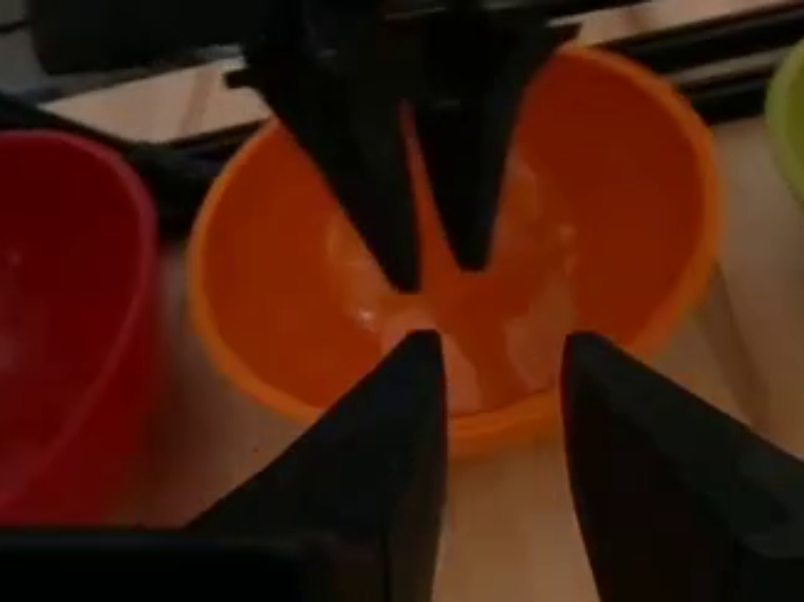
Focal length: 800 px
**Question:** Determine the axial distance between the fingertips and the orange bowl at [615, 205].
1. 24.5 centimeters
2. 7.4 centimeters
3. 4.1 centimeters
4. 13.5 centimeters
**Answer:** 1

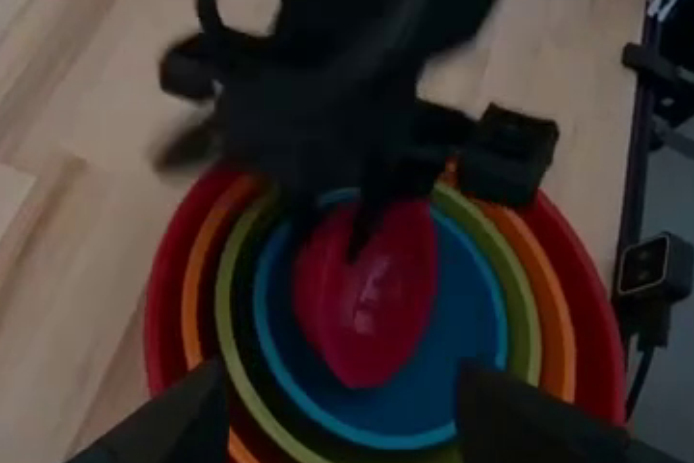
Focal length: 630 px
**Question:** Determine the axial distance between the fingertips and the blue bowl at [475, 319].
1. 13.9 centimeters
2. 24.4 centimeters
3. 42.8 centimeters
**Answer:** 2

